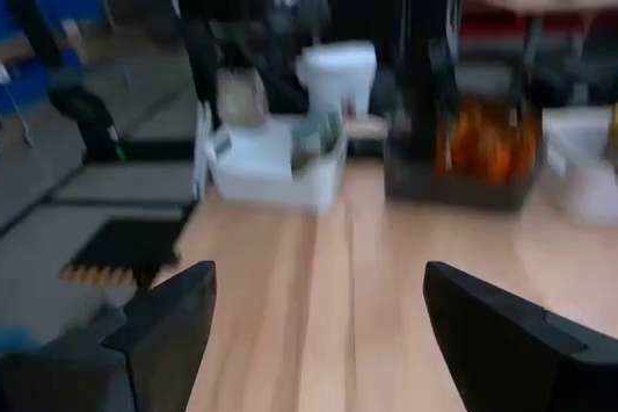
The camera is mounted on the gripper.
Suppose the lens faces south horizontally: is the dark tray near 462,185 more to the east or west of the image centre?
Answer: west
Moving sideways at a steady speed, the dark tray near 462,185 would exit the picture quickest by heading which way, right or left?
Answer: right
